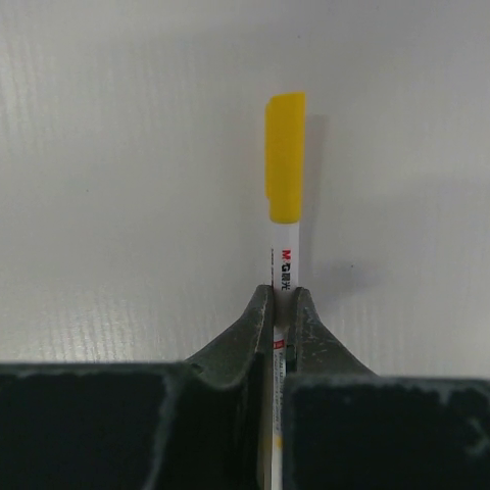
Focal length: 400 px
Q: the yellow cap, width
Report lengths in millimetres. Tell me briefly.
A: The yellow cap: about 12 millimeters.
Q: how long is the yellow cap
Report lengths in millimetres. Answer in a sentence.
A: I make the yellow cap about 41 millimeters.
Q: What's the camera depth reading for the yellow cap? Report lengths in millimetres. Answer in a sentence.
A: It's roughly 124 millimeters from the lens.
